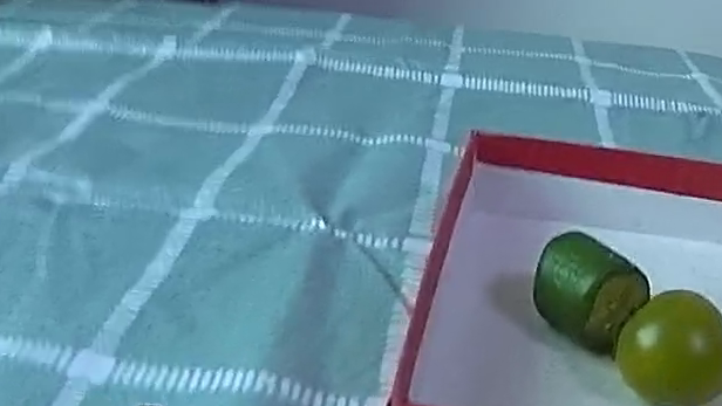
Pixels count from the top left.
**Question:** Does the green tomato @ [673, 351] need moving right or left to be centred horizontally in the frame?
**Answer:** Left.

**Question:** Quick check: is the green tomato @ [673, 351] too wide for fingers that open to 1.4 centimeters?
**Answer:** Yes.

